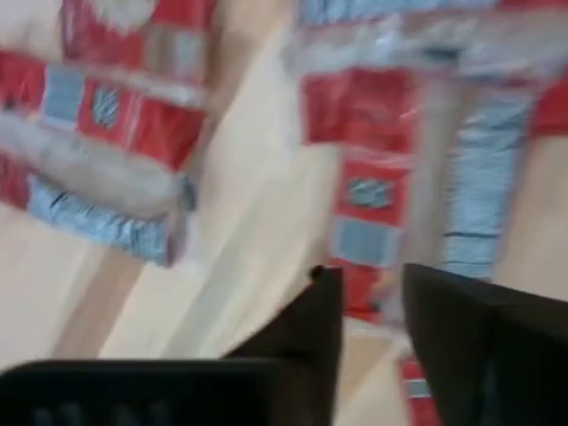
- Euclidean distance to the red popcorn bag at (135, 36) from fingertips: 10.9 inches
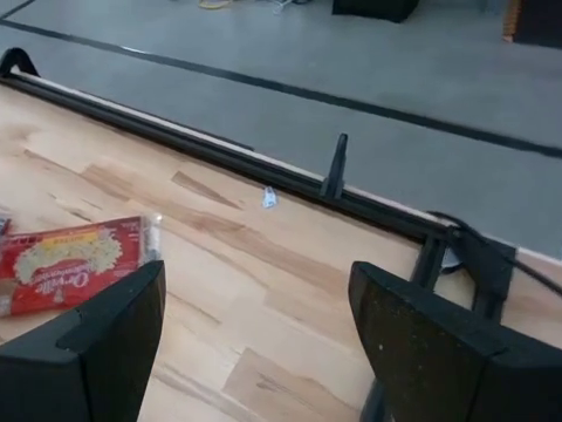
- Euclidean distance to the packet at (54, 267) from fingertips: 14.2 inches
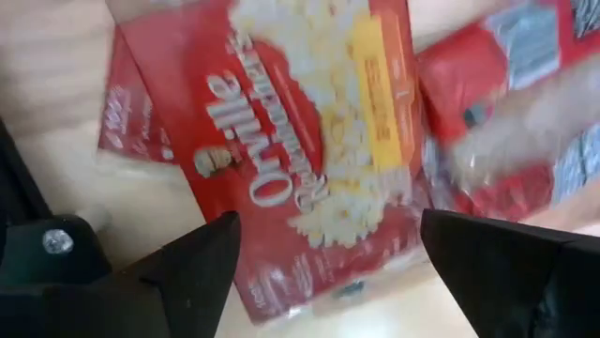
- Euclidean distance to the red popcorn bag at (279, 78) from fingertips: 2.4 inches
